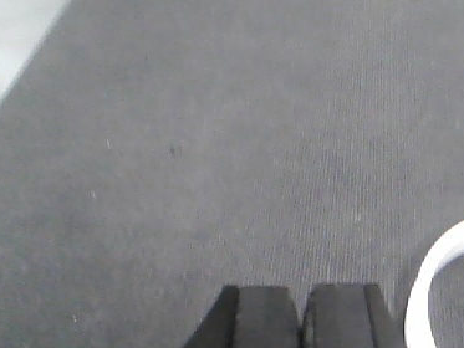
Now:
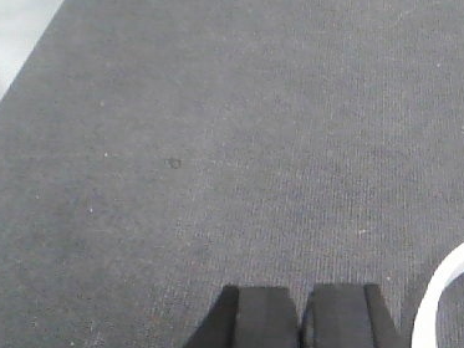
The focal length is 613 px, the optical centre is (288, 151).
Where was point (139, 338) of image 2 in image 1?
[140, 314]
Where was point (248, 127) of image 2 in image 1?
[246, 119]
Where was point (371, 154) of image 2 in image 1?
[366, 146]
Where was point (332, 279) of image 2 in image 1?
[328, 262]
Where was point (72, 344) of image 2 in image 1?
[75, 319]
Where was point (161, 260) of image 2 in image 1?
[161, 242]
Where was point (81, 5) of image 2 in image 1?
[85, 5]
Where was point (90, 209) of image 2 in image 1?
[92, 194]
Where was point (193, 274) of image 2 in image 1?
[192, 255]
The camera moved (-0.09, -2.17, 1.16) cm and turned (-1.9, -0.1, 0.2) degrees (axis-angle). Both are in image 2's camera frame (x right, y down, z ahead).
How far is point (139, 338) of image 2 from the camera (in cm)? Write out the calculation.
Match in image 1: (140, 314)
Lens distortion: small
With the camera's turn undone = (140, 314) rotated by (1.9, 0.1, -0.2) degrees = (143, 293)
Shift in y = 293 - 338 = -45 px
Pixels from centre = 293 - 151 = 142 px
Depth = (focal length * move down - pixels from centre * move ahead) / shift = (613 * (-2.17) - 142 * 1.16) / (-45) = (-1330.21 - 164.72) / (-45) = -1494.93 / (-45) = 33.2 cm
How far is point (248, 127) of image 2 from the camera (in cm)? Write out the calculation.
Match in image 1: (246, 119)
Lens distortion: small
With the camera's turn undone = (246, 119) rotated by (1.9, 0.1, -0.2) degrees = (247, 99)
Shift in y = 99 - 127 = -28 px
Pixels from centre = 99 - 151 = -52 px
Depth = (focal length * move down - pixels from centre * move ahead) / shift = (613 * (-2.17) - (-52) * 1.16) / (-28) = (-1330.21 - (-60.32)) / (-28) = -1269.89 / (-28) = 45.4 cm
